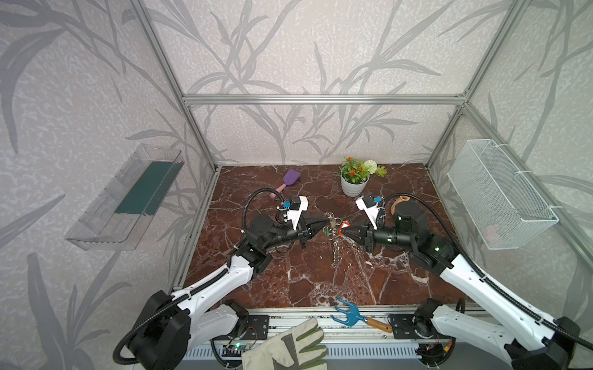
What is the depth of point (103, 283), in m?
0.625
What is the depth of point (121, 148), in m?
0.680
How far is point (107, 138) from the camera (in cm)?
63.4
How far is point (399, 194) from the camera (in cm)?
61.2
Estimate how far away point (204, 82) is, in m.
0.925
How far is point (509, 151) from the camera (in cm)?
76.3
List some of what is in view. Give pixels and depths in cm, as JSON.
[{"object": "white green work glove", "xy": [300, 348], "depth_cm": 70.9}, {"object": "purple pink toy spatula", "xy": [291, 176], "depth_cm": 117.5}, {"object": "white pot with flowers", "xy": [354, 176], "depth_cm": 99.3}, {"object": "white wire mesh basket", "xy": [515, 218], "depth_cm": 61.7}]
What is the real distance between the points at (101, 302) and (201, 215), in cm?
47.8
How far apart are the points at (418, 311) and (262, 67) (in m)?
1.000
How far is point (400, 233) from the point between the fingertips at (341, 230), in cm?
16.5
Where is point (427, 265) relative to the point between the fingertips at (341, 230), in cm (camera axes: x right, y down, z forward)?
17.3, 4.6, -15.9
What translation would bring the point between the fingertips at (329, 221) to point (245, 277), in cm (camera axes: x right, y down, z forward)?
-21.4, 12.2, -11.1
